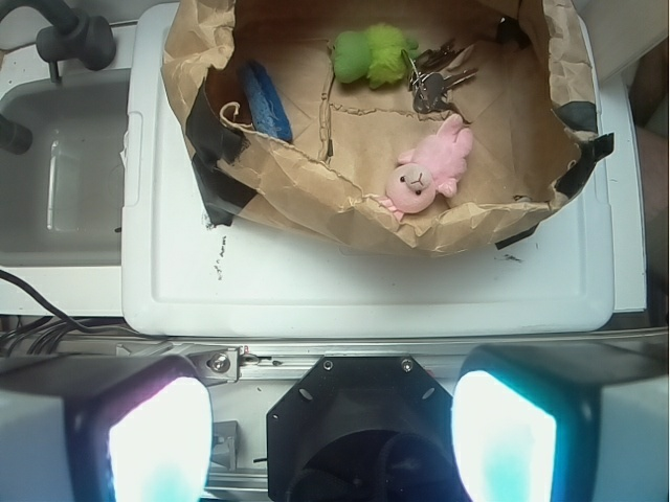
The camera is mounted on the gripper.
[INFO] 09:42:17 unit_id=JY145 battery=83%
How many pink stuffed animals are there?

There is one pink stuffed animal.

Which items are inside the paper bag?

The bag holds a blue item, a fuzzy green toy, a bunch of keys and a pink plush toy.

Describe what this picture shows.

A robot's camera looks down at an open brown paper bag with a few small items in it, resting on a white surface next to a grey sink.

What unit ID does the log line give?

JY145

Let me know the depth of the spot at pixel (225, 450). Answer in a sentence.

The camera is 267 millimeters from the spot at pixel (225, 450).

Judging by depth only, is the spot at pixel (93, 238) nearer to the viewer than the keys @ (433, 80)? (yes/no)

No

